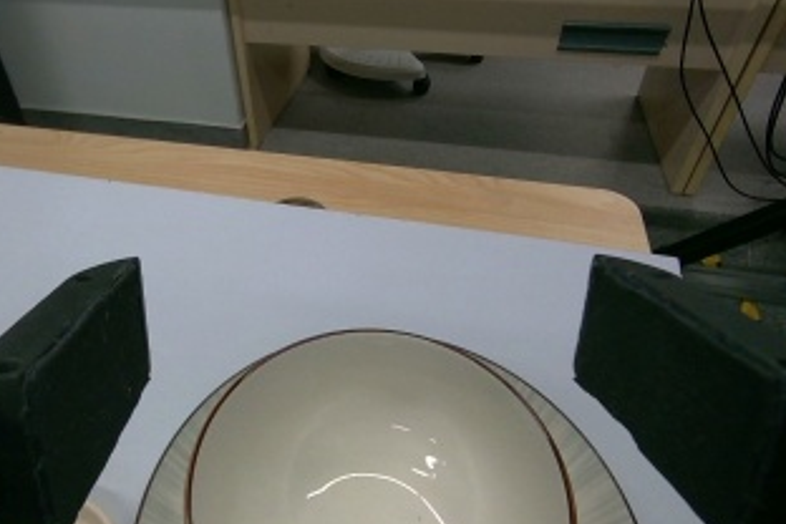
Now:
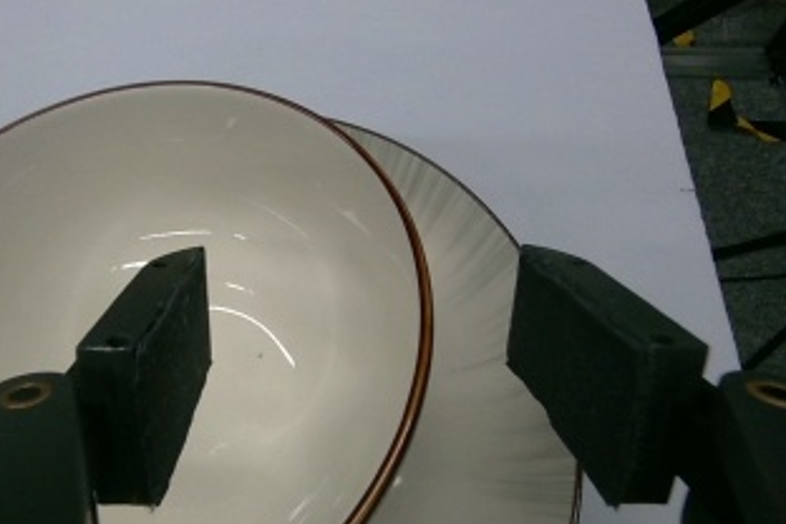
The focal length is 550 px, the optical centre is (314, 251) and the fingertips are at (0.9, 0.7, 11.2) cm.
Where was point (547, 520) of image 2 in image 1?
out of view
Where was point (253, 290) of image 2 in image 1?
[414, 470]
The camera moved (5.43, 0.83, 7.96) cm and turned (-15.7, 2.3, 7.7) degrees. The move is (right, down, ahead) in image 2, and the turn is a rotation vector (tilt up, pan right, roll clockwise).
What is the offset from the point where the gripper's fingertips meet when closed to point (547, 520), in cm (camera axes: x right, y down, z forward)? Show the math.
Same point in image 1: out of view, so can't triangulate
Estimated depth: about 11.9 cm
Right of the camera = (x - centre x) * depth / focal length = (547 - 314) * 11.9 / 550 = 5.0 cm
Down from the camera = (y - centre y) * depth / focal length = (520 - 251) * 11.9 / 550 = 5.8 cm
From the fingertips = (right, down, depth) - fingertips = (5.0, 5.8, 11.9) - (0.9, 0.7, 11.2) = (4.1, 5.1, 0.7) cm
If I closed now, would that point be between the fingertips? no
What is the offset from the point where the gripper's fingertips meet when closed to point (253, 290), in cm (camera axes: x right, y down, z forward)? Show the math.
Same point in image 1: (414, 470)
Lens distortion: small
Corrected for the turn = (414, 470) rotated by (15.7, -2.3, -7.7) degrees = (402, 296)
Parallax in x = 402 - 253 = 149 px
Pixels from centre = 402 - 314 = 88 px
Depth = (focal length * move right - pixels from centre * move ahead) / parallax = (550 * 5.43 - 88 * 7.96) / 149 = (2986.5 - 700.48) / 149 = 2286.02 / 149 = 15.3 cm
Right of the camera = (x - centre x) * depth / focal length = (253 - 314) * 15.3 / 550 = -1.7 cm
Down from the camera = (y - centre y) * depth / focal length = (290 - 251) * 15.3 / 550 = 1.1 cm
From the fingertips = (right, down, depth) - fingertips = (-1.7, 1.1, 15.3) - (0.9, 0.7, 11.2) = (-2.6, 0.4, 4.1) cm
If I closed now, would that point be between the fingertips? no
